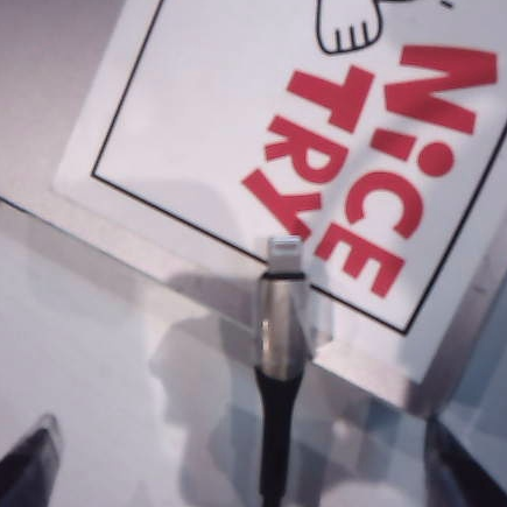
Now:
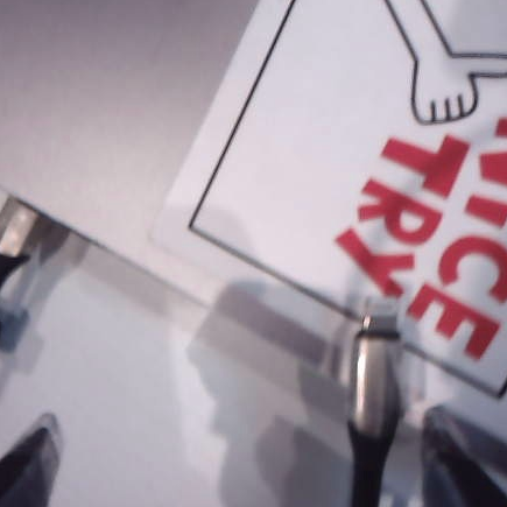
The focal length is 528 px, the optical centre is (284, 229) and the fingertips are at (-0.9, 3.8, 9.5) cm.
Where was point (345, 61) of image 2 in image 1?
out of view
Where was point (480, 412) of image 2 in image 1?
[387, 350]
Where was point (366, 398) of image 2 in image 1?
[271, 340]
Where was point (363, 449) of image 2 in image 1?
[269, 395]
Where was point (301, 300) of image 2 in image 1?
[209, 246]
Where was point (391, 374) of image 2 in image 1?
[294, 315]
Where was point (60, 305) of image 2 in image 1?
out of view
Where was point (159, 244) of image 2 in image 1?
[62, 195]
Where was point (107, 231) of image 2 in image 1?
[8, 185]
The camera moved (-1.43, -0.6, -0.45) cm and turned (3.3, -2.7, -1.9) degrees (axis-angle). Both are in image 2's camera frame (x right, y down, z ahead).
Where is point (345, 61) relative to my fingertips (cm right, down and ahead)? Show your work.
In image 1: out of view, so can't triangulate
Depth: about 11.7 cm
Right of the camera = (x - centre x) * depth / focal length = (345 - 284) * 11.7 / 528 = 1.4 cm
Down from the camera = (y - centre y) * depth / focal length = (61 - 229) * 11.7 / 528 = -3.7 cm
Offset = (right, down, depth) - fingertips = (1.4, -3.7, 11.7) - (-0.9, 3.8, 9.5) = (2.3, -7.5, 2.2) cm
Would closing now pinch that exact spot? no
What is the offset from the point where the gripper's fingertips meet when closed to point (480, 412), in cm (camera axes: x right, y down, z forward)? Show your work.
In image 1: (387, 350)
Lens distortion: small
Without the rotation = (387, 350) rotated by (-3.3, 2.7, 1.9) degrees = (410, 388)
Parallax in x = 410 - 480 = -70 px
Pixels from centre = 410 - 284 = 126 px
Depth = (focal length * move right - pixels from centre * move ahead) / parallax = (528 * (-1.43) - 126 * (-0.45)) / (-70) = (-755.04 - (-56.7)) / (-70) = -698.34 / (-70) = 10.0 cm
Right of the camera = (x - centre x) * depth / focal length = (480 - 284) * 10.0 / 528 = 3.7 cm
Down from the camera = (y - centre y) * depth / focal length = (412 - 229) * 10.0 / 528 = 3.5 cm
Offset = (right, down, depth) - fingertips = (3.7, 3.5, 10.0) - (-0.9, 3.8, 9.5) = (4.6, -0.3, 0.5) cm
Would closing now pinch that exact spot? maybe
